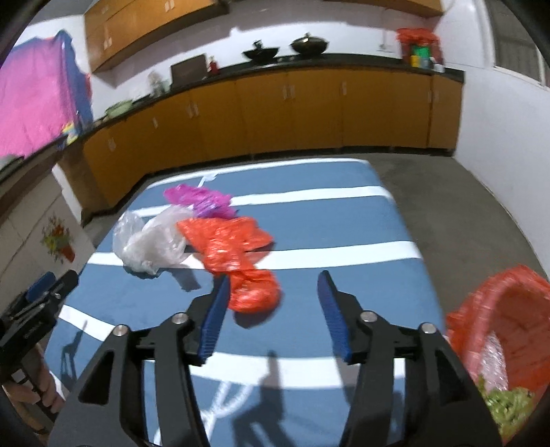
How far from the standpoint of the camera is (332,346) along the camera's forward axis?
158 mm

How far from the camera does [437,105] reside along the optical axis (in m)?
1.140

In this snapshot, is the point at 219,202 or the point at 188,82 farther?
the point at 188,82

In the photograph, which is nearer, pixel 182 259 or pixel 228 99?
pixel 182 259

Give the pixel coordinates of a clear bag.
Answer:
(148, 240)

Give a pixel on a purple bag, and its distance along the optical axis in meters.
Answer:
(199, 199), 0.303 meters

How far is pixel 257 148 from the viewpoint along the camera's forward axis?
1.624 m

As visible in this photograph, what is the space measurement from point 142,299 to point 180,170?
1869 mm

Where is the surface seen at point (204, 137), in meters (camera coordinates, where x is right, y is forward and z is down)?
(-0.578, 1.577, -0.711)

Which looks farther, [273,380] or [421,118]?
[421,118]

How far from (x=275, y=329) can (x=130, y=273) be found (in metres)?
0.232

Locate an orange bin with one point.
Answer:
(509,319)

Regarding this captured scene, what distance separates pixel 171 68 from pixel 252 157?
1383 millimetres

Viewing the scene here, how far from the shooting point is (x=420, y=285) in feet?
0.595

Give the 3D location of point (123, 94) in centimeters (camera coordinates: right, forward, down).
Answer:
(-184.4, 172.0, -156.9)

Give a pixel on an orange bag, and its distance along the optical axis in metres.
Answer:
(237, 254), 0.213 metres

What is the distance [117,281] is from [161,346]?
28.0 cm

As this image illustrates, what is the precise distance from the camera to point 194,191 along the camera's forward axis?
31.3 centimetres

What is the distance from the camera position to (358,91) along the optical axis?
4.056 ft

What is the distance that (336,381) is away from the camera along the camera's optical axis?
0.434 feet

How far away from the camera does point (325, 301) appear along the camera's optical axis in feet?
0.325
